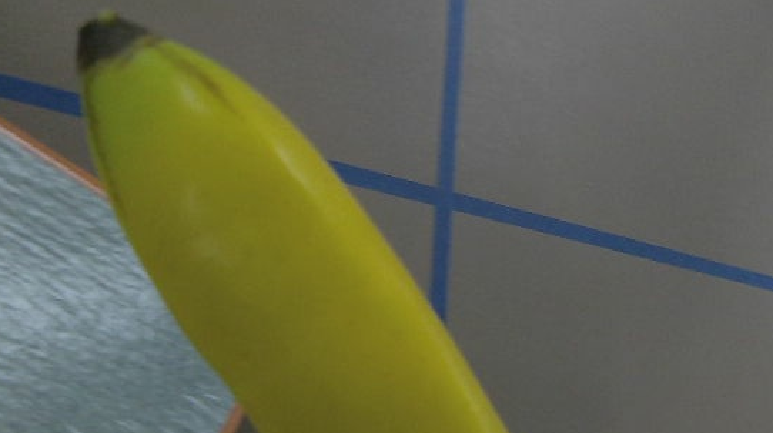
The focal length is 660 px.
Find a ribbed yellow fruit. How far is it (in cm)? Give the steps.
Pixel: (283, 282)
Edge pixels: (225, 382), (402, 267)
Apparent size = √((402 − 225)² + (382 − 267)²) = 211 px
Physical size ≈ 3.7 cm
Depth = focal length × physical size / apparent size = 660 × 3.7 / 211 = 11.6 cm
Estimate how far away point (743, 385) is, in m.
0.427
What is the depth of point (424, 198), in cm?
34.6
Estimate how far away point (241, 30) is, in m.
0.317
